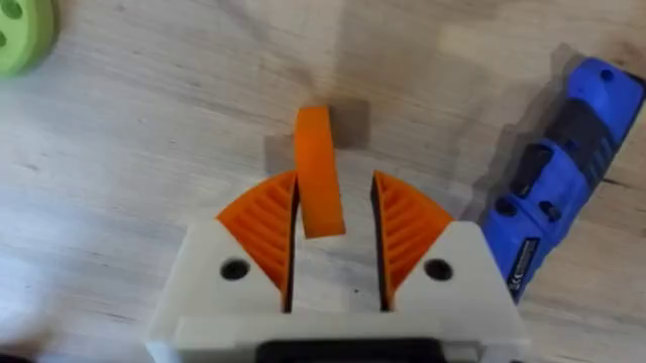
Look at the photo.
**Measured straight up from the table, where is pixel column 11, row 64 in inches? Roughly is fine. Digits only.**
1

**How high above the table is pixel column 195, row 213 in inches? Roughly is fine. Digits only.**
0

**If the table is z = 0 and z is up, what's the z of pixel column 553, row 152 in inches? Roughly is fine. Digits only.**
1

